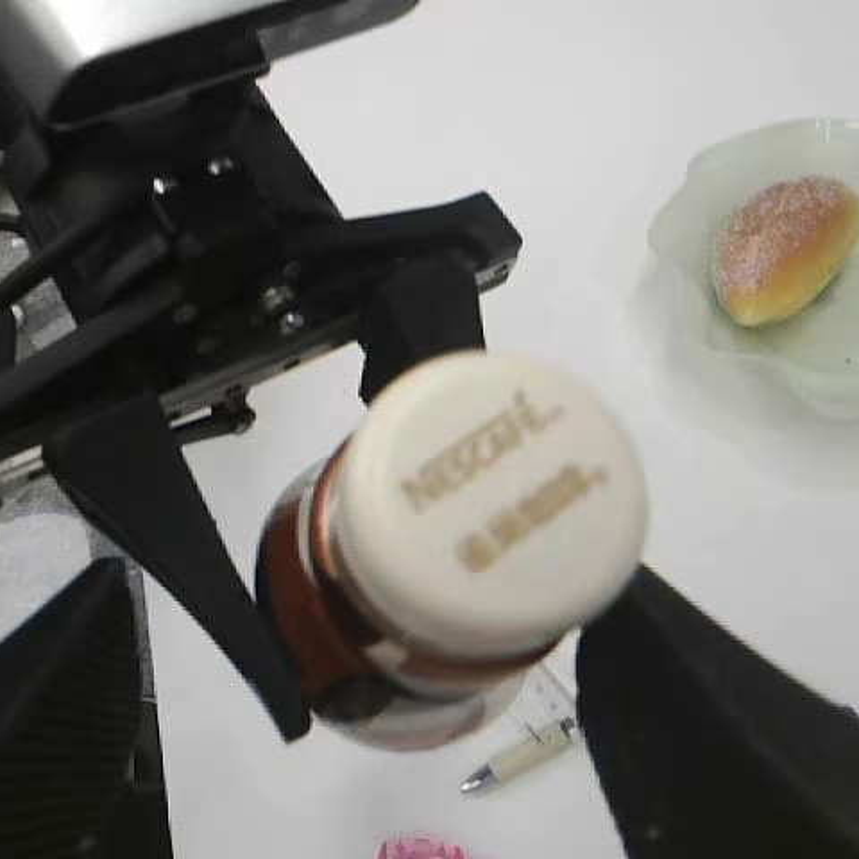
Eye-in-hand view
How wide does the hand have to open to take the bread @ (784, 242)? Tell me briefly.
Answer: Something like 2.7 inches.
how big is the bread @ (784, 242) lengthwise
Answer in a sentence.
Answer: I'd put the bread @ (784, 242) at 4.1 inches.
